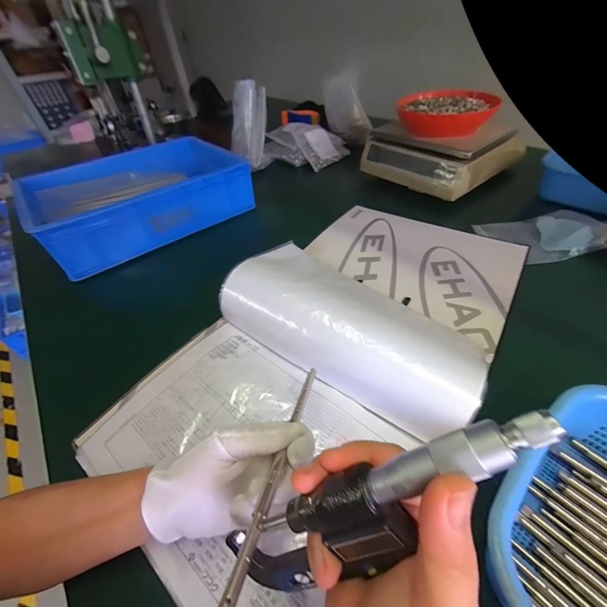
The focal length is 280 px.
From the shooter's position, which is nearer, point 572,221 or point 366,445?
point 366,445

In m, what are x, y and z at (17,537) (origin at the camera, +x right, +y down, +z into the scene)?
(-0.209, 0.171, 0.206)

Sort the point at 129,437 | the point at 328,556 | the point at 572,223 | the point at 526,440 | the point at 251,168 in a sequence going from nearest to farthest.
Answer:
the point at 526,440, the point at 328,556, the point at 129,437, the point at 572,223, the point at 251,168

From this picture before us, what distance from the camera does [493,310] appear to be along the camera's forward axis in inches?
15.50

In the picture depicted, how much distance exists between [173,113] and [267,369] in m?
1.193

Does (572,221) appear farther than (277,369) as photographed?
Yes

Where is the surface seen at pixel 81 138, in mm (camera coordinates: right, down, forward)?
(-739, -548, 940)

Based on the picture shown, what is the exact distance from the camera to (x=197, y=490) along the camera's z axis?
0.646 ft

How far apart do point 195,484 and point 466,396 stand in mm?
227

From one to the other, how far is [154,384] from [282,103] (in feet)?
4.005

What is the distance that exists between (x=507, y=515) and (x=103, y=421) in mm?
379

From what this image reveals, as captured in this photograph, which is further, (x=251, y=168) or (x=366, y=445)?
(x=251, y=168)

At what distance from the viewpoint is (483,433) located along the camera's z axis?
11.1cm

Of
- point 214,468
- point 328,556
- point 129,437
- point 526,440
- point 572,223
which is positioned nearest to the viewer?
point 526,440

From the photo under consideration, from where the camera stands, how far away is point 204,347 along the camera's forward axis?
1.205ft

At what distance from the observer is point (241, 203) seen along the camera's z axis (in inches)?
24.64

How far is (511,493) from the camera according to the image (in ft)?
0.637

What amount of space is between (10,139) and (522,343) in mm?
1912

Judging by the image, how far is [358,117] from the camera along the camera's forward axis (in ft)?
2.638

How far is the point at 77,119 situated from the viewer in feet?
2.915

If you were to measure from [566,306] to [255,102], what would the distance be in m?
0.783

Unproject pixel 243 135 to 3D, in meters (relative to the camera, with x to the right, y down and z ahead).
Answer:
(-0.160, -0.447, 0.752)

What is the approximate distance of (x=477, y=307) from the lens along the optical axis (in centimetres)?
40.1
